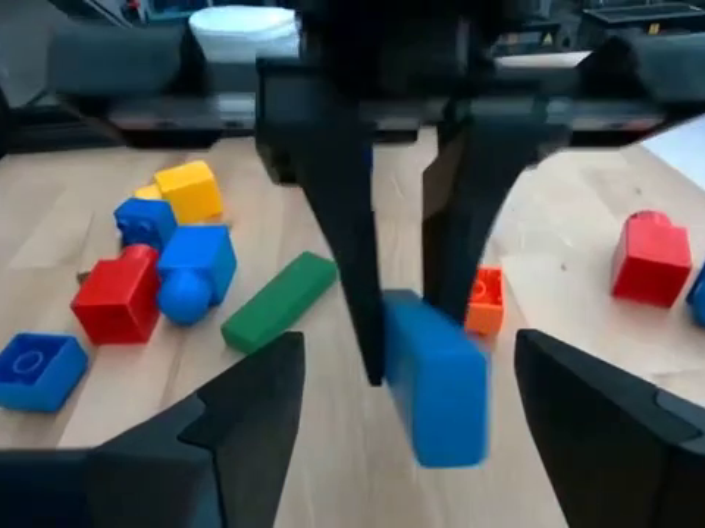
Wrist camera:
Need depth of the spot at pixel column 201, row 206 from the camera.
351 millimetres.
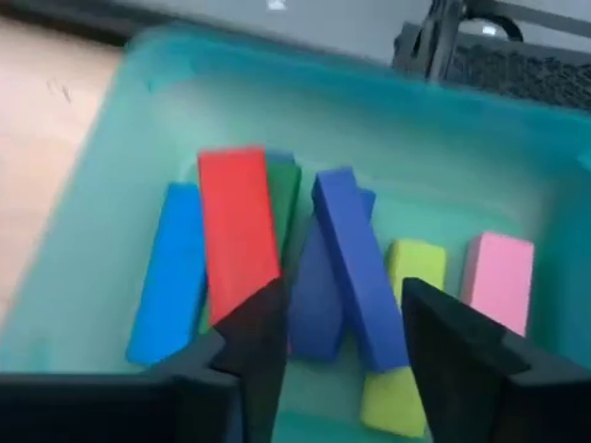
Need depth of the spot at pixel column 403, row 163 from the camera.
191 millimetres.
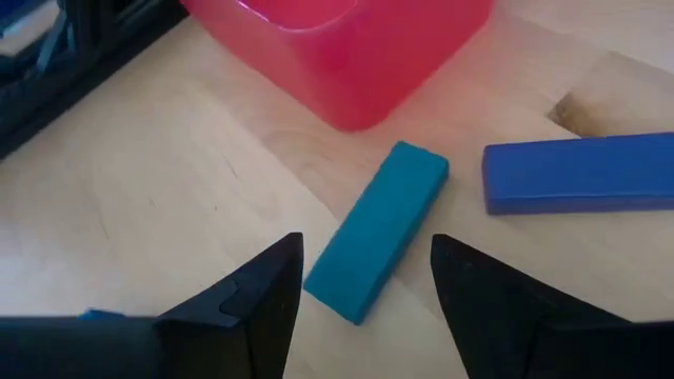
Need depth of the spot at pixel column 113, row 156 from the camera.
211 millimetres.
